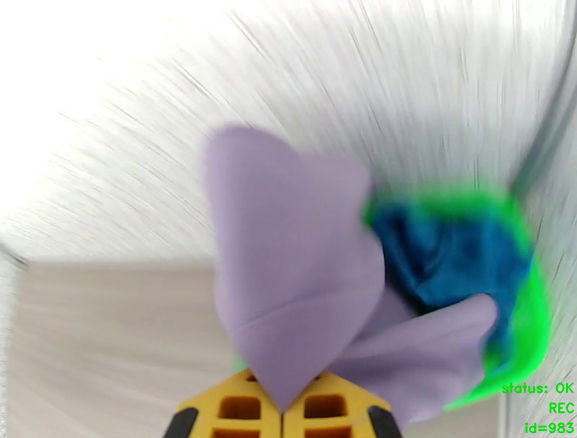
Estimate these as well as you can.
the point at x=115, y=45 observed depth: 20.1 centimeters
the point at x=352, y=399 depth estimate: 6.5 centimeters
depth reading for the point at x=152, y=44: 20.7 centimeters
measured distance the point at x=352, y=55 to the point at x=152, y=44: 17.2 centimeters
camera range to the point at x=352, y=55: 22.0 centimeters
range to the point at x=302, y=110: 27.6 centimeters
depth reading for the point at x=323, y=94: 25.7 centimeters
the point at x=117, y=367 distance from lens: 41.9 centimeters
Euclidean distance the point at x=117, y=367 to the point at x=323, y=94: 52.0 centimeters
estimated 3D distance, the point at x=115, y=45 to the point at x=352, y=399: 29.8 centimeters
